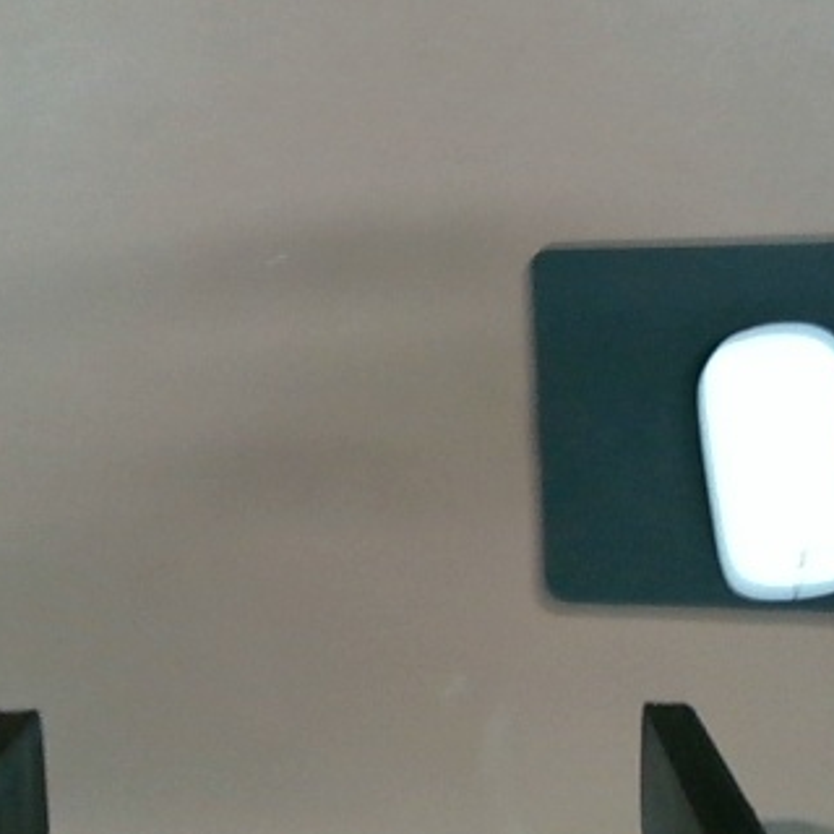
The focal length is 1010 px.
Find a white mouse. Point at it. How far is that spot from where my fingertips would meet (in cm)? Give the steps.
Where the fingertips would meet: pixel (348, 724), depth ≈ 16.4 cm
White mouse: pixel (783, 433), depth ≈ 38.9 cm
Ahead = object depth - fingertip depth = 38.9 - 16.4 = 22.5 cm
Right of the fingertips ≈ 15.3 cm
Down from the fingertips ≈ -2.7 cm
Distance = √(ahead² + right² + down²) = √(22.5² + 15.3² + (-2.7)²) = 27.3 cm
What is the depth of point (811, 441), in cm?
38.7
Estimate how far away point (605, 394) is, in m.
0.419
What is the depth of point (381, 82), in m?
0.403
